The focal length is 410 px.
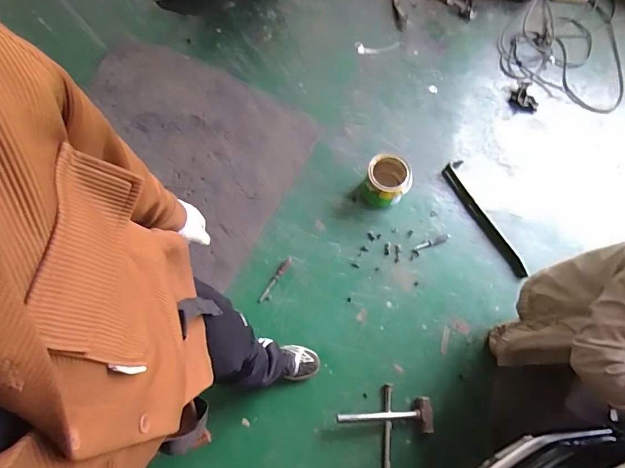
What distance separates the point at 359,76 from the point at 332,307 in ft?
3.343

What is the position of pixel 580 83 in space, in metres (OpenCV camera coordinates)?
(1.195, -0.670, 1.831)

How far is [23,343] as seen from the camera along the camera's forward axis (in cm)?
19.1

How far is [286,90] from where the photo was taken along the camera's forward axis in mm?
1775

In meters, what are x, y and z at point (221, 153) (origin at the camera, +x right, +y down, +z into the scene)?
(-0.369, -0.324, 1.663)

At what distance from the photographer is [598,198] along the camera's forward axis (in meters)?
1.720

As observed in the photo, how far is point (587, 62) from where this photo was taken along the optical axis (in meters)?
1.883

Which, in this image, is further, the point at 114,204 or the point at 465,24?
the point at 465,24

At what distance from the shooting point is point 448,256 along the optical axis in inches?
61.06

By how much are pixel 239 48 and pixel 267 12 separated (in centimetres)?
25.9

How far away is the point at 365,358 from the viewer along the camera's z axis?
1.420 m

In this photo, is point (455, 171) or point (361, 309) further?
point (455, 171)

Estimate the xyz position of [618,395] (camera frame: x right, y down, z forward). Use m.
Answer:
(0.620, 0.328, 0.838)

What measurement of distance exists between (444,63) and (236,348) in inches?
62.75

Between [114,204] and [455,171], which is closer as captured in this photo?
[114,204]

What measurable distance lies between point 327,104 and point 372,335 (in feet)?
3.170

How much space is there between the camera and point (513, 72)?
6.088 feet

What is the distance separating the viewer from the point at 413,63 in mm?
1839

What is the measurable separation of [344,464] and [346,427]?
0.111 metres

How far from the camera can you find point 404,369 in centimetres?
140.2

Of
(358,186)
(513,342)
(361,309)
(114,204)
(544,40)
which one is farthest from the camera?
(544,40)

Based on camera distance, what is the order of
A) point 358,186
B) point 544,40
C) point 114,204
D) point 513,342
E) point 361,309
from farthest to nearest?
point 544,40 → point 358,186 → point 361,309 → point 513,342 → point 114,204

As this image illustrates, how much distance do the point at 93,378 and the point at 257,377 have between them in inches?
37.37
